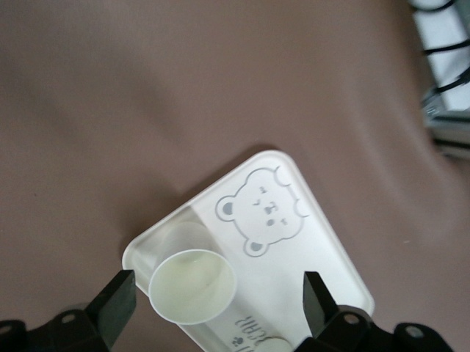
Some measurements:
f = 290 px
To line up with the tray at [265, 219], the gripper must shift right.
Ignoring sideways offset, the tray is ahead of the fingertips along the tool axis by 17.3 cm.
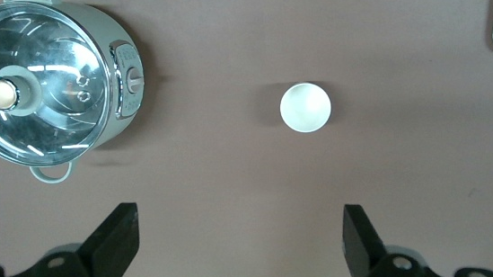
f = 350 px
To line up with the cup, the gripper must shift right.
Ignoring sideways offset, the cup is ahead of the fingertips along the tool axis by 37.6 cm.
